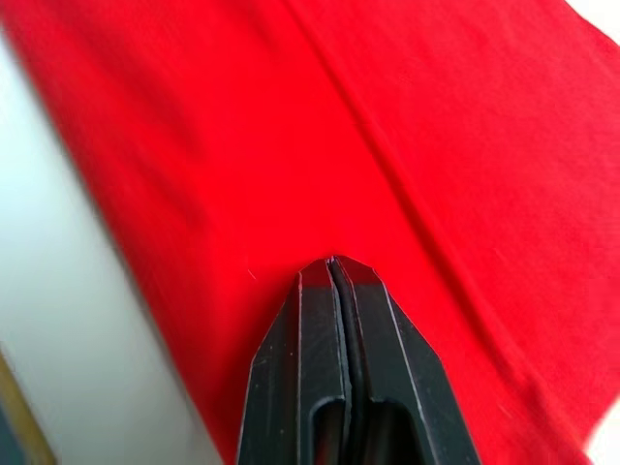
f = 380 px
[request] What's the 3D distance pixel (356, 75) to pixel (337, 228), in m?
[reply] 0.053 m
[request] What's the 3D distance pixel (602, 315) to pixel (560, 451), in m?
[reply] 0.043 m
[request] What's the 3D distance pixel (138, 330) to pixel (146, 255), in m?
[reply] 0.019 m
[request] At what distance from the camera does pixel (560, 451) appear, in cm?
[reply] 9.2 cm
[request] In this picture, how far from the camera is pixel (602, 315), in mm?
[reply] 111 mm
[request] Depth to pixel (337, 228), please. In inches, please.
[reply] 4.1 in
